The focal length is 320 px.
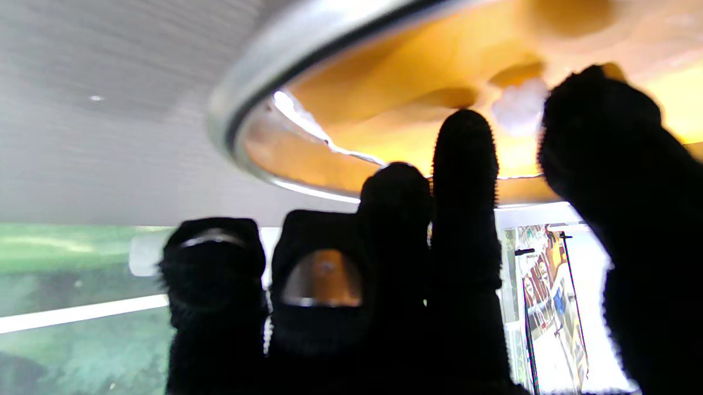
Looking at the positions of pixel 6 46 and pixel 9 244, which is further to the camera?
pixel 9 244

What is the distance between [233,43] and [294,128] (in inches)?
1.17

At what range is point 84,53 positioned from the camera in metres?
0.064

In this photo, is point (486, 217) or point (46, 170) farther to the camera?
point (46, 170)

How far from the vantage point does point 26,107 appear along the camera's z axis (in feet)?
0.266

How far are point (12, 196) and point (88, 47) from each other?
0.178m

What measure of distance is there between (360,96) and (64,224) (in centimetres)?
34.5

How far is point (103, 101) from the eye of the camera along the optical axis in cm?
8.3

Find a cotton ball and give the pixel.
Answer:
[519, 105]

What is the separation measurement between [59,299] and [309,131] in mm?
335

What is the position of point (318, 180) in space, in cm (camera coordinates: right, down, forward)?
(-1.1, -0.6, 10.5)

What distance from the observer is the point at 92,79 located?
2.87 inches

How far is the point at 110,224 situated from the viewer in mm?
310

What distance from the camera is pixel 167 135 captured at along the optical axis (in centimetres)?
10.8

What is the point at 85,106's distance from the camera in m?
0.084

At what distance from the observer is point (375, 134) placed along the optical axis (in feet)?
0.348

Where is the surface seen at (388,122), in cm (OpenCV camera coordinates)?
(1.1, -2.3, 9.8)

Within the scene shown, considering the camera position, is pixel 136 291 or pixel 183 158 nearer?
pixel 183 158
